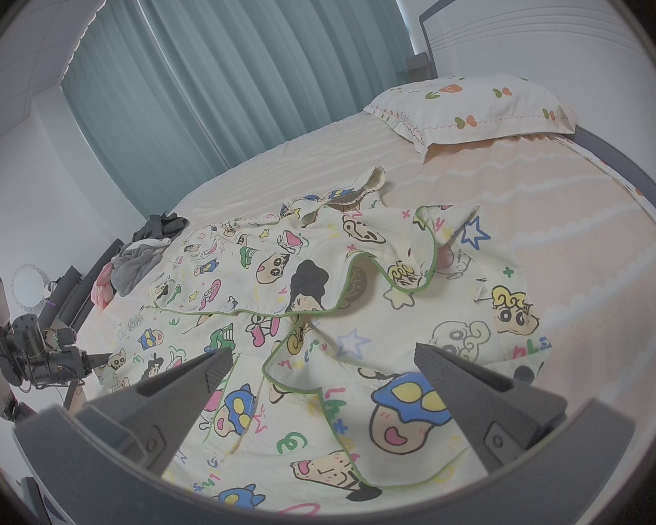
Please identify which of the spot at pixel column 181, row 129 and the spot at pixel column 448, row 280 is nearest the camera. spot at pixel column 448, row 280
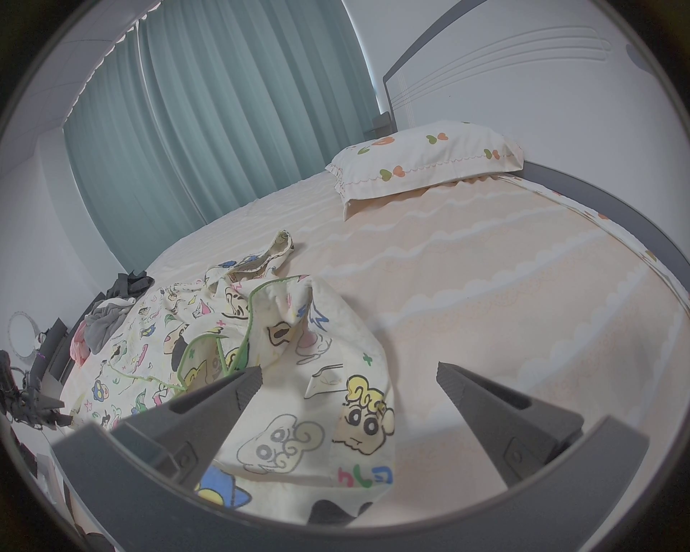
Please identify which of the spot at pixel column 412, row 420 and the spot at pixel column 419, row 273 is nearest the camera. spot at pixel column 412, row 420
